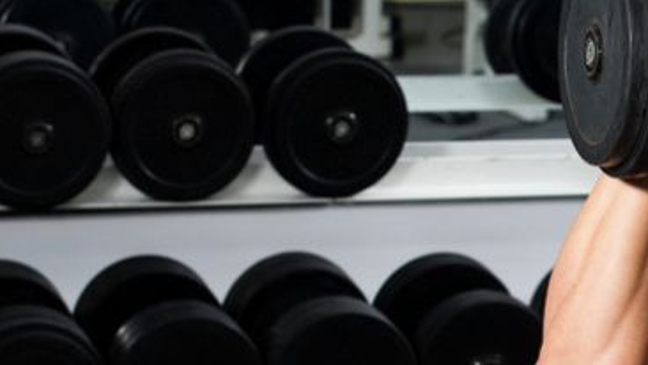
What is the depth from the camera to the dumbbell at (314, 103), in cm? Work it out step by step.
Opposite edges: (324, 32), (325, 199)
True size across the line of sight ≈ 26.4 cm
Size in pixels = √((325 − 324)² + (199 − 32)²) = 167 px
Focal length ≈ 2180 px
Depth = focal length × true size / size in pixels = 2180 × 26.4 / 167 = 344.6 cm
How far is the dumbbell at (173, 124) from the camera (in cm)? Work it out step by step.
Opposite edges: (179, 47), (179, 202)
True size across the line of sight ≈ 23.9 cm
Size in pixels = 202 − 47 = 155 px
Depth = focal length × true size / size in pixels = 2180 × 23.9 / 155 = 336.1 cm
